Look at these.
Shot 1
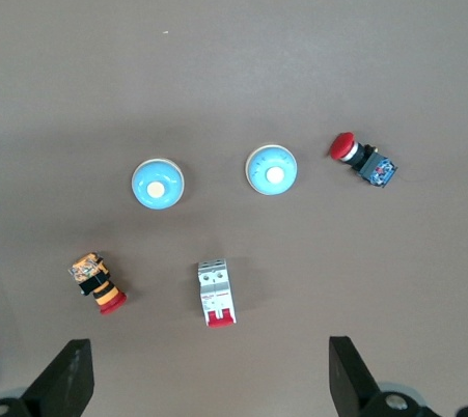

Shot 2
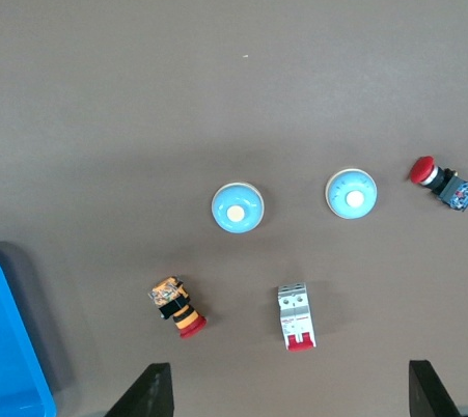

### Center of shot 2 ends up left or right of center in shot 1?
Left.

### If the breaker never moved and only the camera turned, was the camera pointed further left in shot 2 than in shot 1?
Yes.

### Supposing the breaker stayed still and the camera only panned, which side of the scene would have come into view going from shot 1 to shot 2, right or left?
Left.

